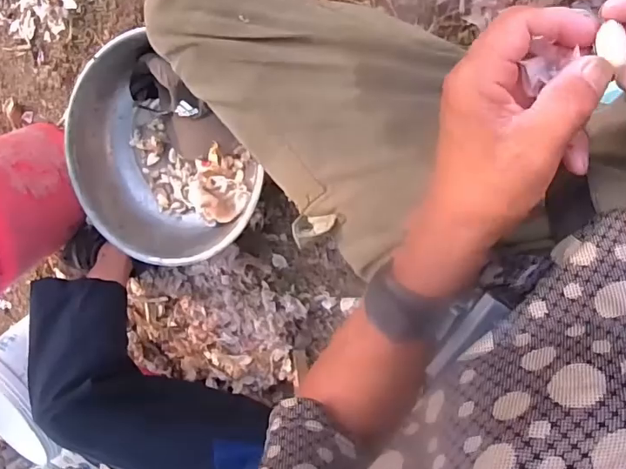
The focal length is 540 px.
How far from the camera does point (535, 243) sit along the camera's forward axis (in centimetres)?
32.9

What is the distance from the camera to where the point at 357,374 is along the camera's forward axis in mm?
347

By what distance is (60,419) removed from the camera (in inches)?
26.98

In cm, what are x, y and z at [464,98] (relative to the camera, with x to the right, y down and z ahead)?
(7.6, -6.9, 25.8)

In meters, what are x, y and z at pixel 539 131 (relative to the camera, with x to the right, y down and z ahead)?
(0.109, -0.050, 0.241)

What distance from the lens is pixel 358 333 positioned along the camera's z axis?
0.350m

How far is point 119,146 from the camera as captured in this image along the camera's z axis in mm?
917

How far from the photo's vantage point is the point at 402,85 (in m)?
0.420

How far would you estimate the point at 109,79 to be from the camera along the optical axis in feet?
2.795

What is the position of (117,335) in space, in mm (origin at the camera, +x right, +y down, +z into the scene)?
(-334, 173, 857)

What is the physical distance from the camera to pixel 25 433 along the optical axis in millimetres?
1087

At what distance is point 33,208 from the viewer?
0.955m
